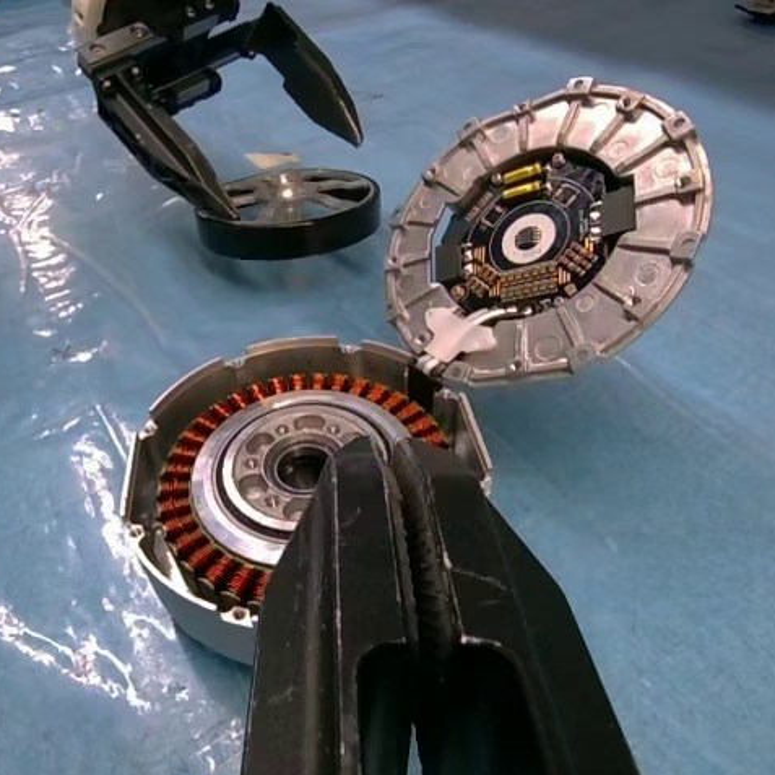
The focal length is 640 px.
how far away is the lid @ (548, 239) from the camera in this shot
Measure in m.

around 0.179 m

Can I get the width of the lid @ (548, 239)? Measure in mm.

around 90 mm

